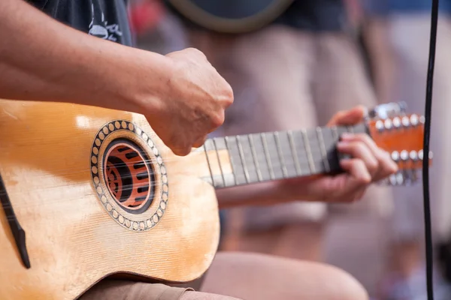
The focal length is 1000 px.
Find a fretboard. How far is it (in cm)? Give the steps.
Location: (276, 155)
Edges: (208, 163), (366, 131)
Size in pixels = sqrt((366 - 208)**2 + (163 - 131)**2) = 161 px
Physical size ~ 20.0 cm
Depth = focal length * physical size / size in pixels = 1000 * 20.0 / 161 = 124.2 cm
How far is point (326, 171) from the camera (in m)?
1.316
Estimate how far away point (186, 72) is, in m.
1.030
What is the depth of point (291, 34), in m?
1.856
